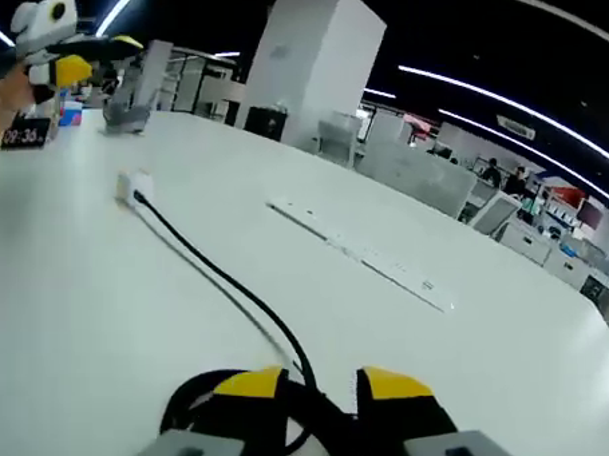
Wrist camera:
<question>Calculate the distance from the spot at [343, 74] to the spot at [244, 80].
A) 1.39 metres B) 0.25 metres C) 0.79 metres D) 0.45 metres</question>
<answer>A</answer>
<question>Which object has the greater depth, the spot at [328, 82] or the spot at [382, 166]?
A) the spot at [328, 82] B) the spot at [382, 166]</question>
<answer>A</answer>
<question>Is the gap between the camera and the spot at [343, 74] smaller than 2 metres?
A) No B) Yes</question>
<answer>A</answer>
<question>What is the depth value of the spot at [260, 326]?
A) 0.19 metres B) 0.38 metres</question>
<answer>A</answer>
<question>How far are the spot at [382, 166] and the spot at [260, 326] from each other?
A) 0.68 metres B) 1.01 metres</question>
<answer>B</answer>
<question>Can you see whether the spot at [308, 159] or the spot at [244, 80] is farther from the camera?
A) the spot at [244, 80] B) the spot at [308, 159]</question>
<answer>A</answer>
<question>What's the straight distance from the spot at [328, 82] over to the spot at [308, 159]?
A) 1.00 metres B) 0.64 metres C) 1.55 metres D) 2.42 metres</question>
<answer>D</answer>
